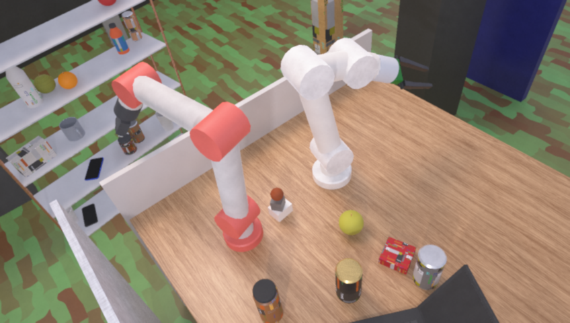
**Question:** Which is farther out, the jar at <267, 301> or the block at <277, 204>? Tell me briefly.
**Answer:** The block lies farther out.

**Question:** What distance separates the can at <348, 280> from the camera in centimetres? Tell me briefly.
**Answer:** Around 95.3 cm.

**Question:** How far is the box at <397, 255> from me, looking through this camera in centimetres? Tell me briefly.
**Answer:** About 108.6 cm.

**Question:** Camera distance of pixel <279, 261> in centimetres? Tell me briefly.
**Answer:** Around 114.4 cm.

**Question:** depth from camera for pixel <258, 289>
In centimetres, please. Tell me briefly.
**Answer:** The depth is 94.2 cm.

